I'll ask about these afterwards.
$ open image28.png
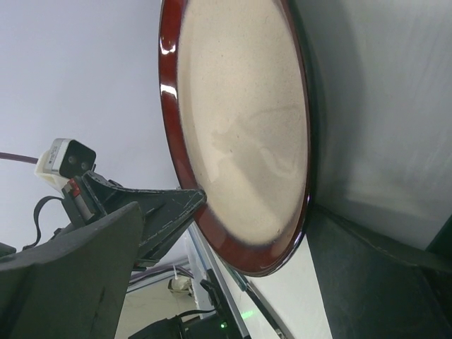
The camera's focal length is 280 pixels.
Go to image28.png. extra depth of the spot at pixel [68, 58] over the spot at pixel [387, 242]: 343 millimeters
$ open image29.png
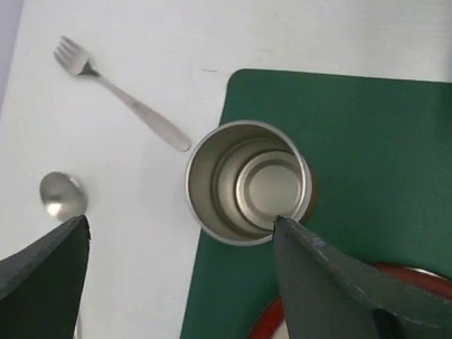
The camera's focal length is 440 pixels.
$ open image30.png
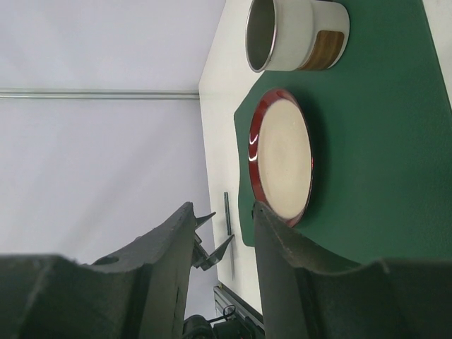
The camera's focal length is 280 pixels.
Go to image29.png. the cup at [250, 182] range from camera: 358 millimeters
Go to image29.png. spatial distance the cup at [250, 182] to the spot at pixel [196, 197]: 82 millimeters
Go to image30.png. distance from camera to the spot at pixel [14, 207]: 883 millimeters
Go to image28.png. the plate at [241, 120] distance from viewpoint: 175 millimeters
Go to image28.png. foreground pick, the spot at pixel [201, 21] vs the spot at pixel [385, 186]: the spot at pixel [385, 186]
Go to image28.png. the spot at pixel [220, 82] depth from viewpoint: 191 millimeters
